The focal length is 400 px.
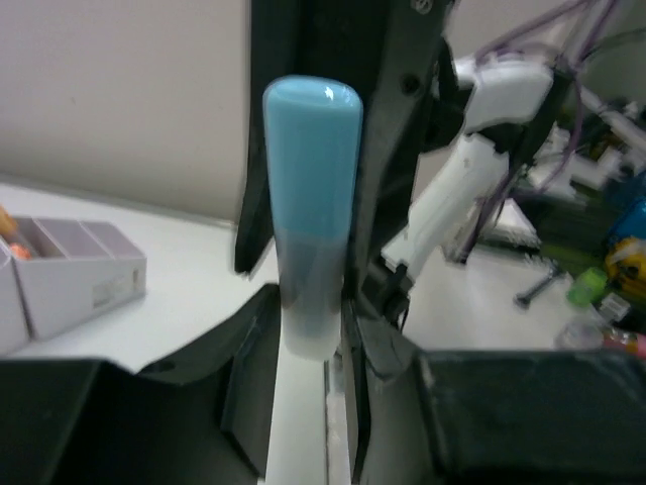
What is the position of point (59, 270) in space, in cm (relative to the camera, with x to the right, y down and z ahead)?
(-29.7, 2.5, 43.4)

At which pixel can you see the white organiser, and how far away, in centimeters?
(81,273), 46.0 centimeters

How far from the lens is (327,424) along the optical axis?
0.486 metres

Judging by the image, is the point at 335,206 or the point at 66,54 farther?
the point at 66,54

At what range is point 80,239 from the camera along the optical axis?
0.501m

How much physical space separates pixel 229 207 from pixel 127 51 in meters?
0.323

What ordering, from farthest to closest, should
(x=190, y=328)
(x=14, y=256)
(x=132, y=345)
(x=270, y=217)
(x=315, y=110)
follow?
1. (x=190, y=328)
2. (x=132, y=345)
3. (x=14, y=256)
4. (x=270, y=217)
5. (x=315, y=110)

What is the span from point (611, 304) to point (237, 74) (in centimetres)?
265.4

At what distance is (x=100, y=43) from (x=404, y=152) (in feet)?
2.185

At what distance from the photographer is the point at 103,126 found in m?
0.703

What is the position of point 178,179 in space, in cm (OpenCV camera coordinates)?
(-29.0, -13.4, 77.1)

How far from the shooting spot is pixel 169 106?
0.687 meters

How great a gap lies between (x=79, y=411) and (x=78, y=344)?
542mm

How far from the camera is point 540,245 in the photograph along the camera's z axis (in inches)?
41.29

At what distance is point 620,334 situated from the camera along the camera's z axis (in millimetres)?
732

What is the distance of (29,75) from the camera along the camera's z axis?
2.118ft

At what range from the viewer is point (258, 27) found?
0.486ft

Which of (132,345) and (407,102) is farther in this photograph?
(132,345)
